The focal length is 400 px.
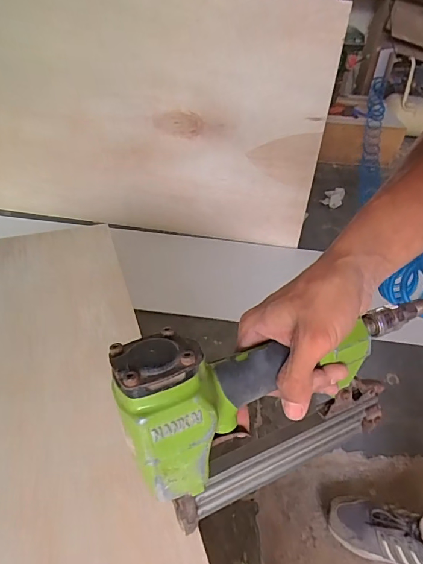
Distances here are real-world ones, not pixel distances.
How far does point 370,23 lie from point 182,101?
1.54 metres

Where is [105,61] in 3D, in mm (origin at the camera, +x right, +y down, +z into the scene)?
(-346, -719, 1308)

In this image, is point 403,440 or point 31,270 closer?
point 31,270

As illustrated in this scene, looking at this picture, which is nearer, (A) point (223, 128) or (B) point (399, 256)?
(B) point (399, 256)

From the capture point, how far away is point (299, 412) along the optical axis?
11.22 inches

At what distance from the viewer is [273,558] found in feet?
2.65

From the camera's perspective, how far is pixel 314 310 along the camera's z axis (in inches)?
10.81

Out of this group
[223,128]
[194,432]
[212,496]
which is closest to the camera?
[194,432]

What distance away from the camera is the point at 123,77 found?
4.348 feet

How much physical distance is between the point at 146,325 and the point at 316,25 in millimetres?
1000

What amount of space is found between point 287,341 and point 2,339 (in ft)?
1.10

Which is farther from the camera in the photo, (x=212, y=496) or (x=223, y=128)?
(x=223, y=128)

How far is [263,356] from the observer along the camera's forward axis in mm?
281

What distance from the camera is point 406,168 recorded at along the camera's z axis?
0.33 metres

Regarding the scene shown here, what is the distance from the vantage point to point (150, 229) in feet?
5.26

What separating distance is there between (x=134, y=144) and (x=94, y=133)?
14.8 centimetres

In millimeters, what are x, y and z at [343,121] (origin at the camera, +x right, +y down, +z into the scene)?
(647, -784, 1956)

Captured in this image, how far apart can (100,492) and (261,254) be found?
4.190 feet

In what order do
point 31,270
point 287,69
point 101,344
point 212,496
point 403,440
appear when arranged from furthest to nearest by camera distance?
point 287,69, point 403,440, point 31,270, point 101,344, point 212,496

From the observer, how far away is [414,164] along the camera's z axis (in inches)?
12.85

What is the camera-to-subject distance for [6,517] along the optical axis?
1.035 ft

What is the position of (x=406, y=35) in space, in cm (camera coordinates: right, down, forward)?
(113.9, -144.0, 234.3)

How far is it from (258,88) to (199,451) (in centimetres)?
126.3
